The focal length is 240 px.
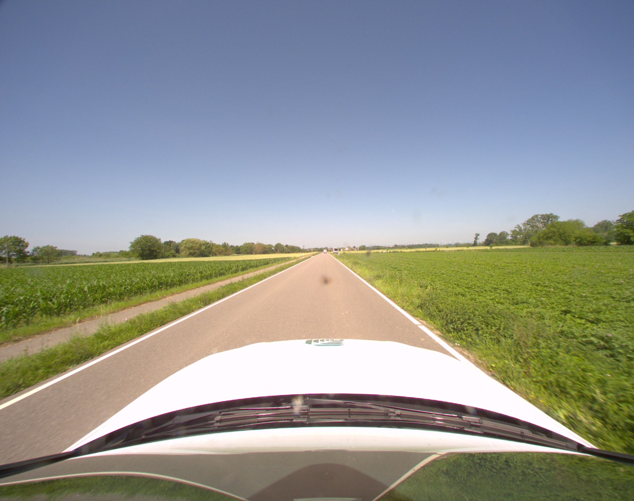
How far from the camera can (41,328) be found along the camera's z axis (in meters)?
6.62

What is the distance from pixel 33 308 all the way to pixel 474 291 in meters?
15.2

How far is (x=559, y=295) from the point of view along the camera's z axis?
7473mm

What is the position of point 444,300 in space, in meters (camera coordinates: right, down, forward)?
(2.76, 1.12, 5.31)

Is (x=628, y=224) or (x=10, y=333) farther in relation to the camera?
(x=628, y=224)

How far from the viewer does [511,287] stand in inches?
358

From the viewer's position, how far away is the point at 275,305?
6741mm

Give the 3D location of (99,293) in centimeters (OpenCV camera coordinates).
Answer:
(-891, 178, 952)

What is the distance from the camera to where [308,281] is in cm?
1189

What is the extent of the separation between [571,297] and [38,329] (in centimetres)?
1567

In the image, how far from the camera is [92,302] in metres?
9.65

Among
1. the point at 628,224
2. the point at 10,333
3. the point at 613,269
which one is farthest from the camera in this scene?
the point at 628,224

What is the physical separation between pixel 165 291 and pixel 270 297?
783 cm

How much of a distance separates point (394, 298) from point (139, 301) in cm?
1070

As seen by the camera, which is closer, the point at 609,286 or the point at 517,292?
the point at 517,292

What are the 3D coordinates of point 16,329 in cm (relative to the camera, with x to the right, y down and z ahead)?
(-807, 211, 628)

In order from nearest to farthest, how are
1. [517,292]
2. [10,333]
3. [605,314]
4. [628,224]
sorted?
[605,314]
[10,333]
[517,292]
[628,224]

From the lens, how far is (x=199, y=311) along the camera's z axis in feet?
22.3

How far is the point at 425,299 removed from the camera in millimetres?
5638

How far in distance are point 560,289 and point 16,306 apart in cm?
1818

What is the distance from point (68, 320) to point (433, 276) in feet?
50.8

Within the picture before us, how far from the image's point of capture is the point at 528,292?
8.04 meters
